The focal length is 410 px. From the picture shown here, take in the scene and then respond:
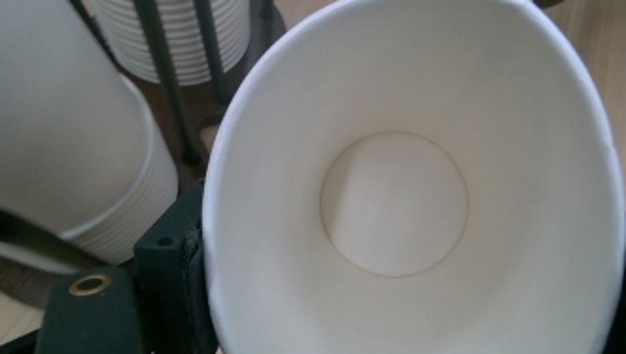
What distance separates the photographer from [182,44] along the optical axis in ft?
0.642

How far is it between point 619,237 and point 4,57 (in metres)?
0.125

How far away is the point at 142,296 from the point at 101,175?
0.077 metres

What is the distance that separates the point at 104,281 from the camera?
0.067 m

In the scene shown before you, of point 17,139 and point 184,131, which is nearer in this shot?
point 17,139

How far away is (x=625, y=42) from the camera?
29.8cm

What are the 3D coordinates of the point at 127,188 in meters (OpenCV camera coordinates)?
(-0.064, 0.004, 0.146)

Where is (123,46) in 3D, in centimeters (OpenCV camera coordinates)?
(-9.0, -6.2, 20.3)

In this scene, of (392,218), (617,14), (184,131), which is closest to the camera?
(392,218)

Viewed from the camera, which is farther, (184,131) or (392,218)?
(184,131)

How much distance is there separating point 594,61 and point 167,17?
0.940ft

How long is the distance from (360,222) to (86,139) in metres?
0.084

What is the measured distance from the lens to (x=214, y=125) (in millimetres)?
227

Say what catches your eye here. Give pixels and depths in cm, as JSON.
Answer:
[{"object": "cup", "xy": [413, 211], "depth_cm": 12.4}]

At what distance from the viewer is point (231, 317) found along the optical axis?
72mm

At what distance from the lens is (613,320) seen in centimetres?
6.5

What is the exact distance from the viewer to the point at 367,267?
12.8 centimetres

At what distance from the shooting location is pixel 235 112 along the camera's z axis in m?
0.072
